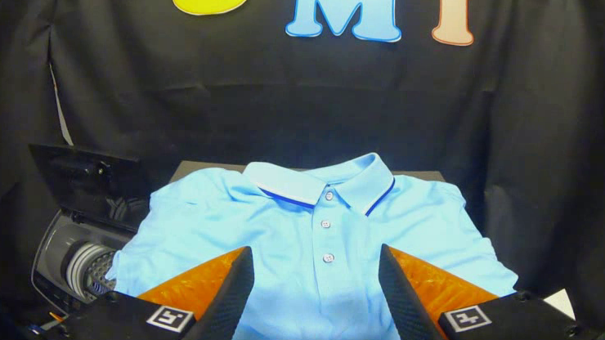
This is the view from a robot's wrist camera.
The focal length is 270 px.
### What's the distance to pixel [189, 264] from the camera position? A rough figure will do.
About 0.21m.

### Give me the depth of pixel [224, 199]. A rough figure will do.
About 0.29m.

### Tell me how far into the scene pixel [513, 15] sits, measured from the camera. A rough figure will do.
About 0.60m.

